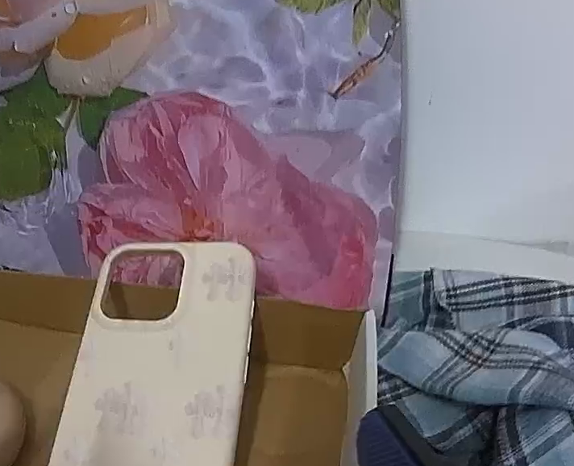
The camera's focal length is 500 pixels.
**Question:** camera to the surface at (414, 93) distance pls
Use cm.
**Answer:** 31.8

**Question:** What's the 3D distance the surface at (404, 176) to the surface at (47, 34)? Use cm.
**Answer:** 25.7

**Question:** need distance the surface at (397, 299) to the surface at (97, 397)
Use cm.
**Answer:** 16.8

